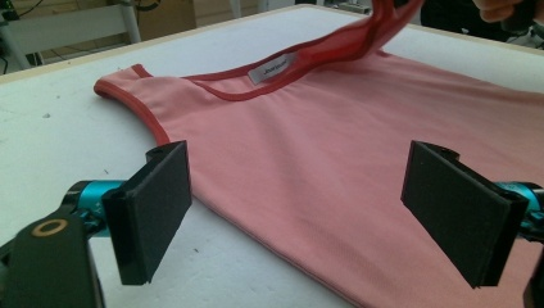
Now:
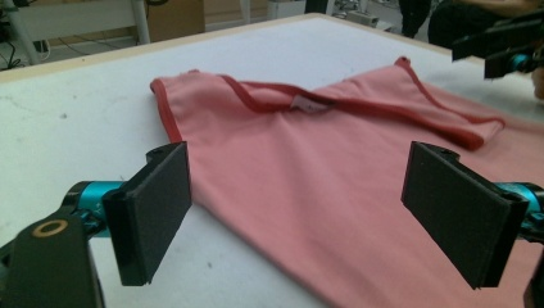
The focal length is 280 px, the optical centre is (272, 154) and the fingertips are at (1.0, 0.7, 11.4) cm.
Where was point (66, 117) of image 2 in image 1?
[49, 116]
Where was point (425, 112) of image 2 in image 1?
[418, 89]
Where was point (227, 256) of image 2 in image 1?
[214, 239]
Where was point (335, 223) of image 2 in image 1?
[325, 201]
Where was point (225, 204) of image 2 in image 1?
[210, 189]
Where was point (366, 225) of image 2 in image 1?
[358, 201]
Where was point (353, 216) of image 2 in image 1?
[344, 193]
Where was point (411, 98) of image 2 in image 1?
[402, 76]
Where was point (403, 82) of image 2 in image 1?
[391, 63]
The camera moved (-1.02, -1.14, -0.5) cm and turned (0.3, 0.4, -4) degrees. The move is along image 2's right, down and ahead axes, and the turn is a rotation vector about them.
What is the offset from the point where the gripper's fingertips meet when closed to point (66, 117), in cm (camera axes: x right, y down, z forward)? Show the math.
Match in image 1: (49, 116)
Lens distortion: small
With the camera's turn undone = (49, 116) rotated by (-0.3, -0.4, 4) degrees = (49, 102)
Shift in x = 49 − 66 = -17 px
Pixels from centre = 49 − 272 = -223 px
Depth = (focal length × move right − pixels from centre × move ahead) ÷ shift = (280 × (-1.02) − (-223) × (-0.5)) ÷ (-17) = (-285.6 − 111.5) ÷ (-17) = -397.1 ÷ (-17) = 23.4 cm
Right of the camera ≈ -17.5 cm
Down from the camera ≈ -3.1 cm
From the fingertips = (right, down, depth) − fingertips = (-17.5, -3.1, 23.4) − (1.0, 0.7, 11.4) = (-18.5, -3.8, 12.0) cm
Between the fingers? no
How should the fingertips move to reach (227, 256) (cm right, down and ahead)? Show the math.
Match in image 1: (214, 239)
Lens distortion: small
With the camera's turn undone = (214, 239) rotated by (-0.3, -0.4, 4) degrees = (206, 236)
Shift in x = 206 − 227 = -21 px
Pixels from centre = 206 − 272 = -66 px
Depth = (focal length × move right − pixels from centre × move ahead) ÷ shift = (280 × (-1.02) − (-66) × (-0.5)) ÷ (-21) = (-285.6 − 33) ÷ (-21) = -318.6 ÷ (-21) = 15.2 cm
Right of the camera = (x − centre x) × depth ÷ focal length = (227 − 272) × 15.2 ÷ 280 = -2.4 cm
Down from the camera = (y − centre y) × depth ÷ focal length = (256 − 154) × 15.2 ÷ 280 = 5.5 cm
From the fingertips = (right, down, depth) − fingertips = (-2.4, 5.5, 15.2) − (1.0, 0.7, 11.4) = (-3.4, 4.8, 3.8) cm
Between the fingers? no
